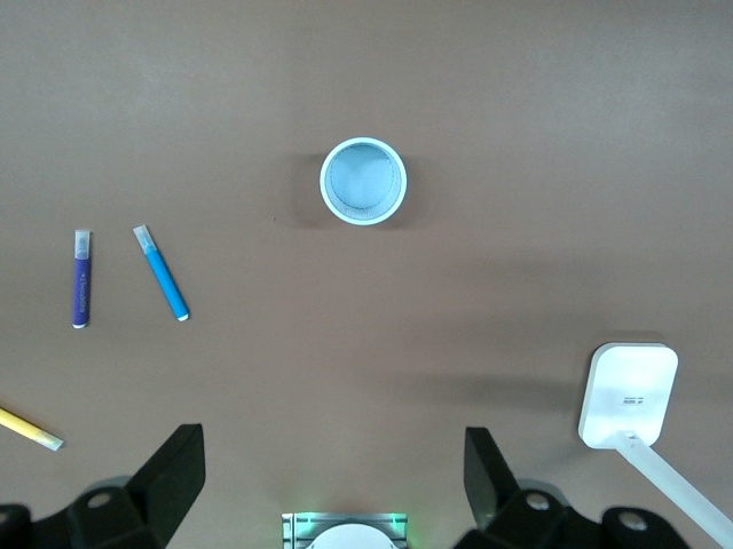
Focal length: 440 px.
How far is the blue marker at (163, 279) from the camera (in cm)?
55.7
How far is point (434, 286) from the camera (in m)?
0.593
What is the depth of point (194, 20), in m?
0.498
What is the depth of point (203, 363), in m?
0.611
